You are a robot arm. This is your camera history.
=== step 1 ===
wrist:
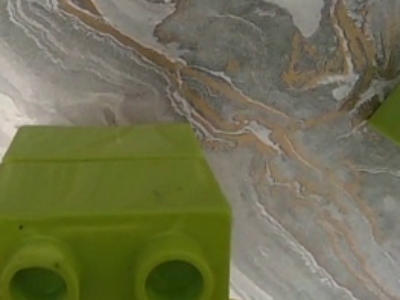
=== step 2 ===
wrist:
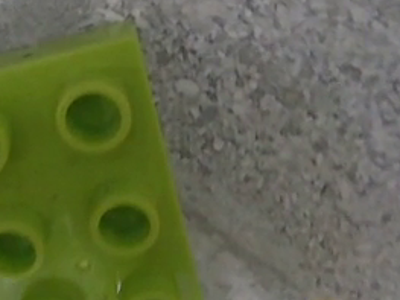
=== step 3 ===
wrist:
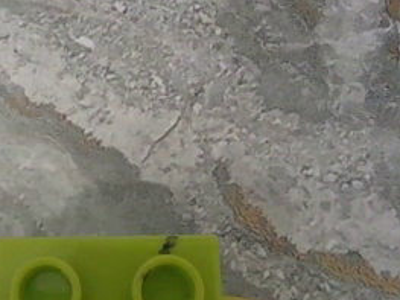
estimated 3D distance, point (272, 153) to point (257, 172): 0.5cm
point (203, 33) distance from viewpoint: 11.0cm
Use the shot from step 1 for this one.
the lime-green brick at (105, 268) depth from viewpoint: 7.3cm
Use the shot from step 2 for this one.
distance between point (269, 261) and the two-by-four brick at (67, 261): 3.6cm
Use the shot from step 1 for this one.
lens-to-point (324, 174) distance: 16.0cm
